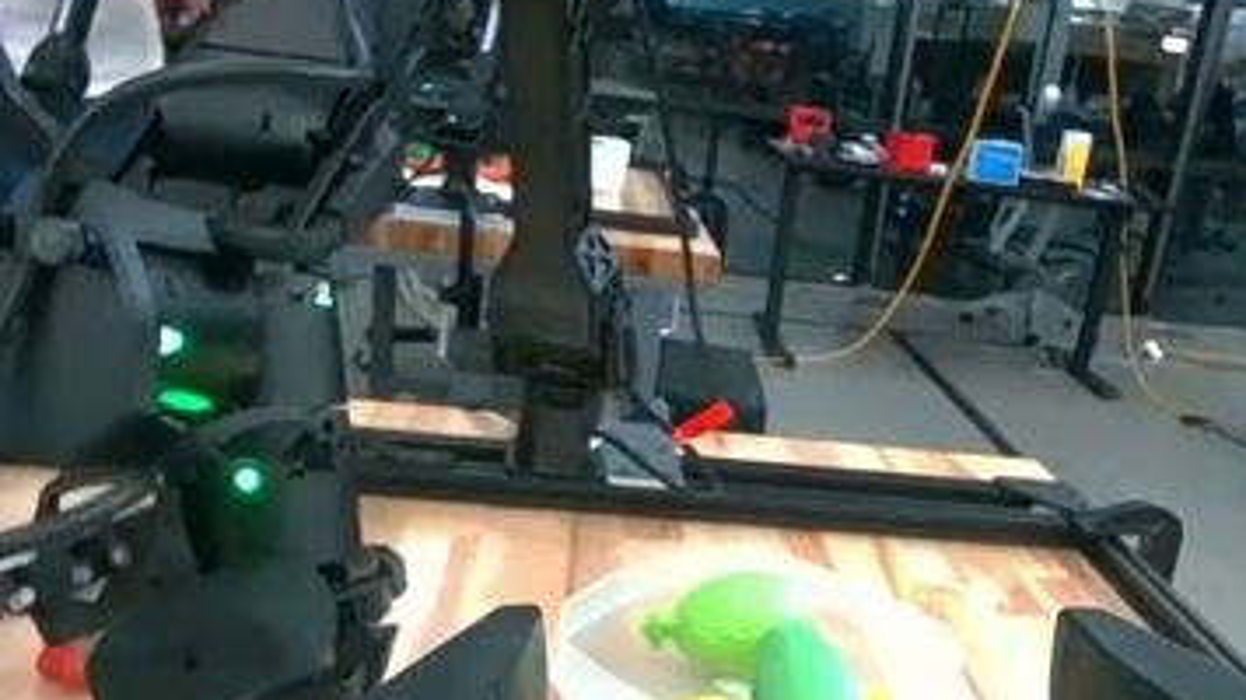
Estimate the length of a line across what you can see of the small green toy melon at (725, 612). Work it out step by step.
True size ≈ 5.4 cm
Edges: (689, 660), (757, 571)
Size in the image = √((757 - 689)² + (660 - 571)²) = 112 px
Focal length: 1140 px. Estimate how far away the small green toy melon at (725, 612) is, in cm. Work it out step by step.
Depth = focal length · true size / size in the image = 1140 · 5.4 / 112 = 55.0 cm
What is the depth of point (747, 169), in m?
4.522
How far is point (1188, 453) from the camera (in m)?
3.864
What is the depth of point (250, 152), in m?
0.358
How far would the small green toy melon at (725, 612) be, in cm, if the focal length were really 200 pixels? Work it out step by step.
Depth = focal length · true size / size in the image = 200 · 5.4 / 112 = 9.6 cm
